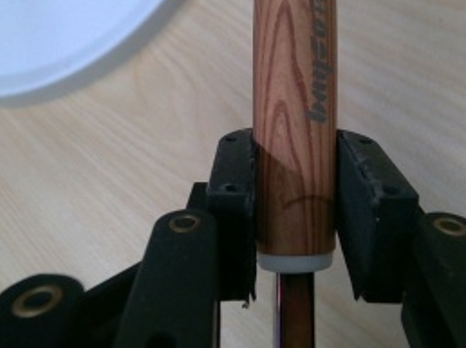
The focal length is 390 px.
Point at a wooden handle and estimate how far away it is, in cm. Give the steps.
Pixel: (295, 0)
Edge pixels: (255, 85), (335, 85)
Span in pixels = 335 - 255 = 80 px
Physical span ≈ 1.8 cm
Depth = focal length · physical span / span in pixels = 390 · 1.8 / 80 = 8.8 cm
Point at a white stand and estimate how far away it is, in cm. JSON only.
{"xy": [13, 4], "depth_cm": 20.7}
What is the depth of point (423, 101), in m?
0.157
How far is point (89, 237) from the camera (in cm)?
16.9
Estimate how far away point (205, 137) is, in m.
0.172
